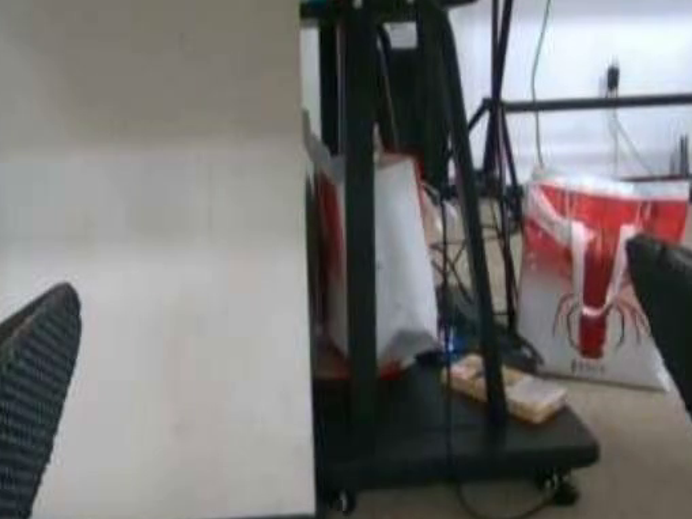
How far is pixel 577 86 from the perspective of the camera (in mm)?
3008

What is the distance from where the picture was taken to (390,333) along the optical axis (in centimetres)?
109.2

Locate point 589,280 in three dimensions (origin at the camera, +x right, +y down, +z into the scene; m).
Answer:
(0.471, 0.030, 1.322)

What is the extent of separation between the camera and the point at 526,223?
1.382m

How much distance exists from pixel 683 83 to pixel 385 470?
2.672 metres

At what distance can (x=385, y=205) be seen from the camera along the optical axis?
1.076m

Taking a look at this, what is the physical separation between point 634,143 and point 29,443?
326.1cm

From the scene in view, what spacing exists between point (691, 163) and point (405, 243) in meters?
2.480

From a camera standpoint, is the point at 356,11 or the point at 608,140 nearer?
the point at 356,11

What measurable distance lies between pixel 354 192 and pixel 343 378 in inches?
12.11

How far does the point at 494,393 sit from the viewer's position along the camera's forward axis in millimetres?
1052

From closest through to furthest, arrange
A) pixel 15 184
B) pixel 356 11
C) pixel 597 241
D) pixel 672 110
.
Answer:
pixel 15 184
pixel 356 11
pixel 597 241
pixel 672 110

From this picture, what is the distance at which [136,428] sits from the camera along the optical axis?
859mm

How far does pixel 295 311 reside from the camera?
854 millimetres

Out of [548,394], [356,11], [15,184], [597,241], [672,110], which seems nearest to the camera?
[15,184]

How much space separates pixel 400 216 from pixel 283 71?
355 millimetres

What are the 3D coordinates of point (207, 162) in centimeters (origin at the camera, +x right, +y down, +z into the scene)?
(-17.0, -9.0, 80.7)

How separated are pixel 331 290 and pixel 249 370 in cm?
30.6

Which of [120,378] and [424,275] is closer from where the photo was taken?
[120,378]

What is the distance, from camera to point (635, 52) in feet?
9.874

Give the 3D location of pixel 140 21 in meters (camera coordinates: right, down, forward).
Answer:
(-0.243, -0.213, 0.767)

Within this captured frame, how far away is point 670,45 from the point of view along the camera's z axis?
3.023 meters
